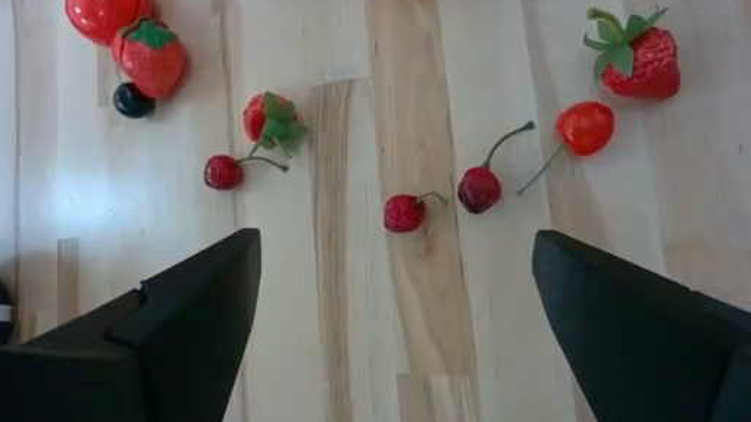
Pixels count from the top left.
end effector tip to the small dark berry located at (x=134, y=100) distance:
272 millimeters
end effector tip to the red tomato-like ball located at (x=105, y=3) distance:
298 millimeters
